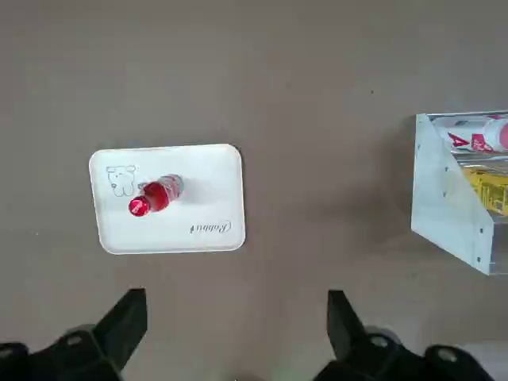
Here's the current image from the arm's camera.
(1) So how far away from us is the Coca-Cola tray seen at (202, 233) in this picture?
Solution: roughly 65.0 centimeters
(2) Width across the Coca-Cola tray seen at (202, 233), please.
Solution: roughly 22.3 centimeters
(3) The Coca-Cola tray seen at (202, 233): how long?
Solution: roughly 31.3 centimeters
